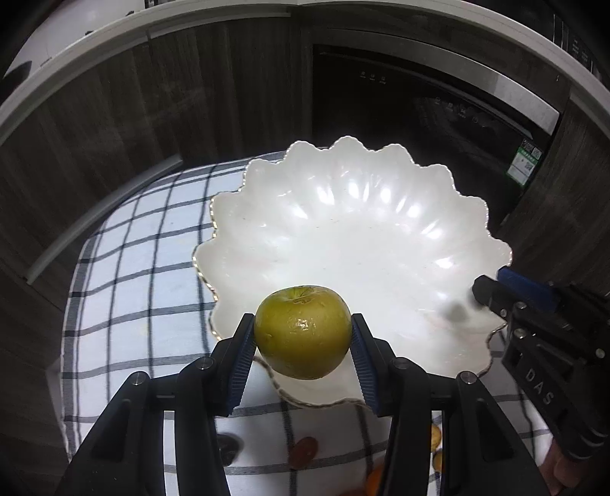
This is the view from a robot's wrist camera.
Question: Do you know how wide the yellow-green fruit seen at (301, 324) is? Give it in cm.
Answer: I'd estimate 4.3 centimeters.

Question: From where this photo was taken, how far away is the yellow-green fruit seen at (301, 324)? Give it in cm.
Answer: The depth is 9.3 centimeters.

